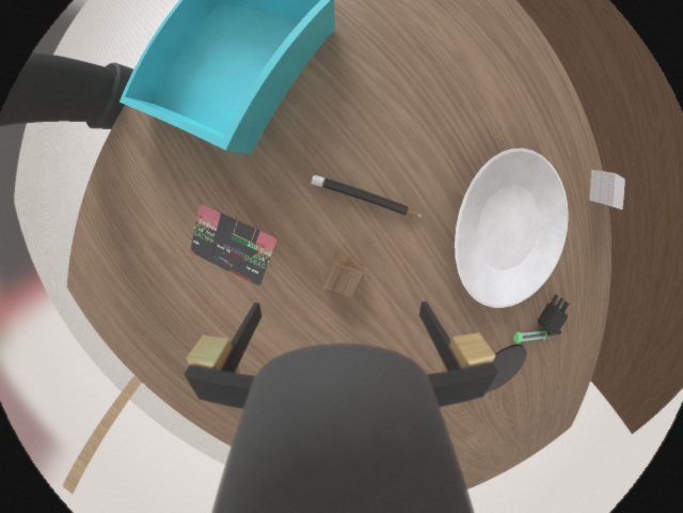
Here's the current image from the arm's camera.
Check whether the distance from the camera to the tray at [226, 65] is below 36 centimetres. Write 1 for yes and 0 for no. 1
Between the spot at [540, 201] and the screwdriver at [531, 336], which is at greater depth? the screwdriver at [531, 336]
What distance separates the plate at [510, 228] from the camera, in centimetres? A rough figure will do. 19 centimetres
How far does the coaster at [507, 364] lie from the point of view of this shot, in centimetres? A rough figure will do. 27 centimetres
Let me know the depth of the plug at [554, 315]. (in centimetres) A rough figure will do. 21 centimetres
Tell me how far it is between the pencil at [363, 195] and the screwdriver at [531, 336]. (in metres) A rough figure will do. 0.30 metres
